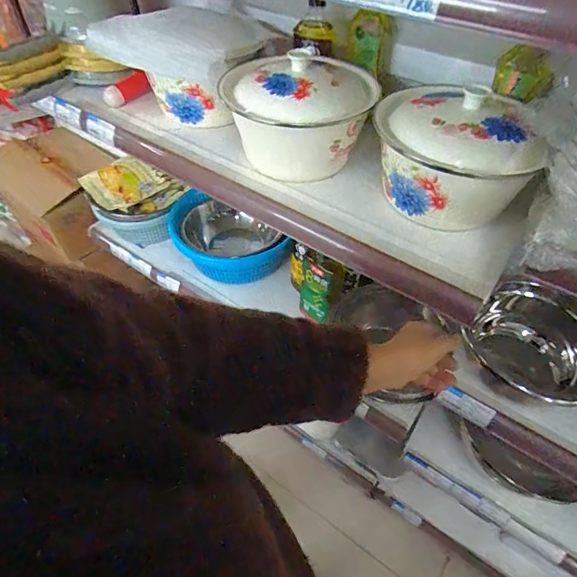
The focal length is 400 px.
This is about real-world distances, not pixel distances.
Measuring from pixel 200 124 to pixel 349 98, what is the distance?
0.954ft

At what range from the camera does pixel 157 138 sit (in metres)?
0.70

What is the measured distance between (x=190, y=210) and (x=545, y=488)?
97.1cm

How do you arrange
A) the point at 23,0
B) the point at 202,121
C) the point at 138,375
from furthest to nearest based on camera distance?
1. the point at 23,0
2. the point at 202,121
3. the point at 138,375

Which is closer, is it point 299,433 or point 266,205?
point 266,205

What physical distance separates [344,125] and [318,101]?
0.05 m

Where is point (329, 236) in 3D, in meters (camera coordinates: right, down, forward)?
(0.056, -0.072, 0.549)

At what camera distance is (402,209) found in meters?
0.55

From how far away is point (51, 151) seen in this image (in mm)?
1237

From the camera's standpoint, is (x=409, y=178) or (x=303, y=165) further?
(x=303, y=165)

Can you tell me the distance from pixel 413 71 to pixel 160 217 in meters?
0.65

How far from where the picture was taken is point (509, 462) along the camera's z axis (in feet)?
2.47

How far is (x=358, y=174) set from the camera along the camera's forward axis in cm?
63.0

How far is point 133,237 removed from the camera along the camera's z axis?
1033 mm

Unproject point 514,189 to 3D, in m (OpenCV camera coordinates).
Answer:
(0.283, -0.125, 0.505)

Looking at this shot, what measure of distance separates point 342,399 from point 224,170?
38.0 cm

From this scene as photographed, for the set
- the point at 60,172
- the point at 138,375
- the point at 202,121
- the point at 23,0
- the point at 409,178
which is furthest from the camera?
the point at 60,172

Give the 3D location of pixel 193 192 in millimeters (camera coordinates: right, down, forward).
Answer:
(-246, -249, 1043)

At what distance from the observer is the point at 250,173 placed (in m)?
0.60

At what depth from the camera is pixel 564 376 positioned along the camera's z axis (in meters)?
0.58

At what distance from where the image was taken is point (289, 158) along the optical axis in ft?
1.86

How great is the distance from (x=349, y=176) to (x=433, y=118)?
0.16 metres

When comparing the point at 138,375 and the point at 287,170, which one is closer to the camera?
the point at 138,375
